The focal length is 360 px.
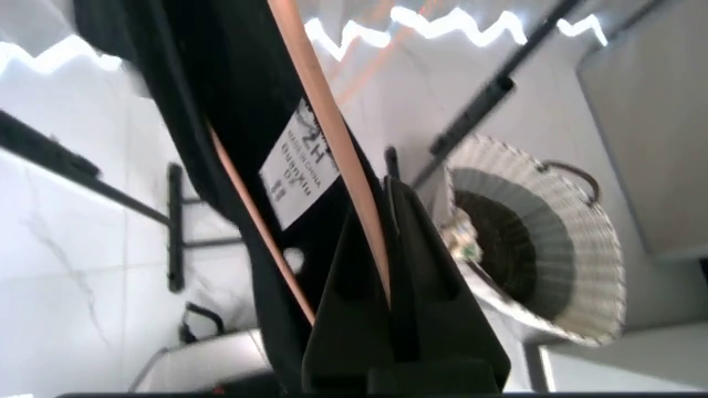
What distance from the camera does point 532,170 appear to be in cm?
85.2

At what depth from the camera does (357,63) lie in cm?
134.3

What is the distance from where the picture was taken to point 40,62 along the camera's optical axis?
1.185 m

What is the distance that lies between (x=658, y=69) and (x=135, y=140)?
1764mm

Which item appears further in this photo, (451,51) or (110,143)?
(451,51)

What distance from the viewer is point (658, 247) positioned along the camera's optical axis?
125.1cm

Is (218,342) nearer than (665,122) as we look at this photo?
Yes

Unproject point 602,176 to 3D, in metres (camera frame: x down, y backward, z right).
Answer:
(-0.089, -1.364, 0.956)

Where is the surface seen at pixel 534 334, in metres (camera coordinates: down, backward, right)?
(0.434, -1.144, 0.584)

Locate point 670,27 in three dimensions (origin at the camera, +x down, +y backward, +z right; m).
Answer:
(-0.561, -1.151, 1.031)

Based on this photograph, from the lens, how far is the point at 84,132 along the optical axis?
1.157 m

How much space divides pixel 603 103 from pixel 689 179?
411 mm

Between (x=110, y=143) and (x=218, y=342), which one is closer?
(x=218, y=342)

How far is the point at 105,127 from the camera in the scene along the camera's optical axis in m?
1.170

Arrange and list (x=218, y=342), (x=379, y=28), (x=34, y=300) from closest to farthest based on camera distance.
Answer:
1. (x=218, y=342)
2. (x=34, y=300)
3. (x=379, y=28)

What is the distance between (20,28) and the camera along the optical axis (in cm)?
116.8

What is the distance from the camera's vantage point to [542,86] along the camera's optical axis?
4.693 feet

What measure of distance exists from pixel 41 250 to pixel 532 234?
4.821 ft

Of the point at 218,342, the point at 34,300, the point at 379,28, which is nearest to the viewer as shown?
the point at 218,342

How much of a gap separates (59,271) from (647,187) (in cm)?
195.3

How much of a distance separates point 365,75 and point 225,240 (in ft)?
2.532

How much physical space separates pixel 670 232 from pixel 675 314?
11.50 inches

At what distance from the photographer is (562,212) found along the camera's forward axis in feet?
2.978
